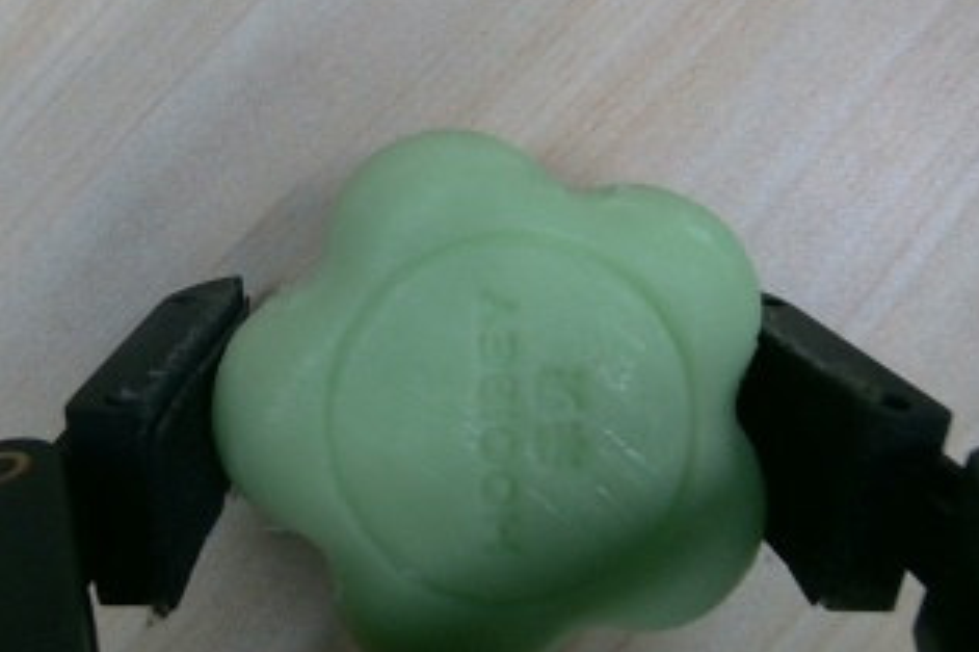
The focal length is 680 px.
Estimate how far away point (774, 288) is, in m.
0.106
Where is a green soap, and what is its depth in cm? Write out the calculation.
Pixel: (478, 428)
Opposite edges: (216, 393), (734, 393)
Size in pixels = 734 - 216 = 518 px
Physical size: about 5.4 cm
Distance from the camera = focal length * physical size / size in pixels = 680 * 5.4 / 518 = 7.1 cm
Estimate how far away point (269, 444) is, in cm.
6.8
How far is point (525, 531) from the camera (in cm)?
6.8
